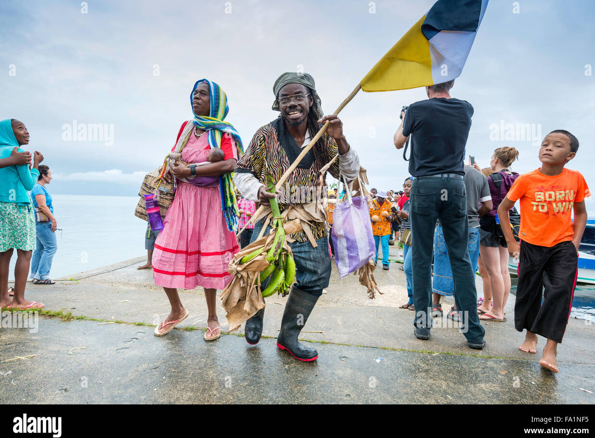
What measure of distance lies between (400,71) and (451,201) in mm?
1150

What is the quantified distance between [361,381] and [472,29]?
245 cm

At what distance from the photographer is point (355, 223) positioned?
92.3 inches

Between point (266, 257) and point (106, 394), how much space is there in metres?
1.23

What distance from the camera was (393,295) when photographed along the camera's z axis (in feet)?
15.9

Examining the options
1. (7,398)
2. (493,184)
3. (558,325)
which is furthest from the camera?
(493,184)

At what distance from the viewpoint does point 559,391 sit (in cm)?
195

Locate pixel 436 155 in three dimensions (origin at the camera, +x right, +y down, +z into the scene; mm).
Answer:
(1195, -550, 2655)

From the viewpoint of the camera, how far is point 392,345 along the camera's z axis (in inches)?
103

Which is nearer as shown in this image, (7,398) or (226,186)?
(7,398)

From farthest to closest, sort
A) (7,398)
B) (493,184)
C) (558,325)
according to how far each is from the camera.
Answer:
(493,184)
(558,325)
(7,398)

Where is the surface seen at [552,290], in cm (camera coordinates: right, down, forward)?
(194, 54, 234)

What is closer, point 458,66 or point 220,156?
point 458,66

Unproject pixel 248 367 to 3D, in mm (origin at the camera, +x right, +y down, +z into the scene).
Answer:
(-339, 1031, 2157)

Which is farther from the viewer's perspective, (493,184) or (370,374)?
(493,184)

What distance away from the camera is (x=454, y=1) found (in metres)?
2.05

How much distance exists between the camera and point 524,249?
2589 mm

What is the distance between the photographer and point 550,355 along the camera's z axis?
223 cm

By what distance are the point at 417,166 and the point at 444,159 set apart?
22cm

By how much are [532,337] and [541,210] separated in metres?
1.08

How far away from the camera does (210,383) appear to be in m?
1.95

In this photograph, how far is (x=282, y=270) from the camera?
80.9 inches
